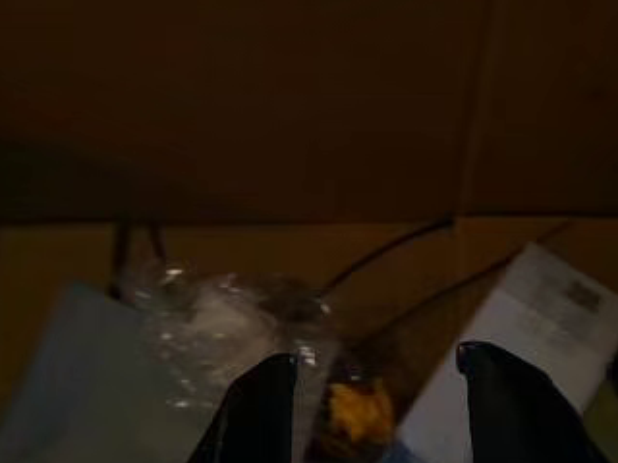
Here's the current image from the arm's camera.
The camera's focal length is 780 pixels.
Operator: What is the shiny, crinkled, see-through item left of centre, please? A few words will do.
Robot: Clear plastic wrapping
Operator: What's the depth to the point at (45, 371), in cm? Reply in plain English.
Robot: The camera is 31.8 cm from the point at (45, 371).
Operator: distance camera the point at (615, 271)
[cm] Reply in plain English.
Robot: Looks like 32.1 cm.
Operator: Is it the case that the small yellow scrap at pixel (358, 413) is closer to the camera than the point at (93, 226)?
Robot: yes
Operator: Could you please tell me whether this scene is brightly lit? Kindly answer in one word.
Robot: No
Operator: How far off is the point at (516, 411) from whoever took this picture, in cm? Reply in plain English.
Robot: 8.9 cm or so.
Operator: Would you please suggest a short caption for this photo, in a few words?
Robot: Gripper over assorted items in dim light
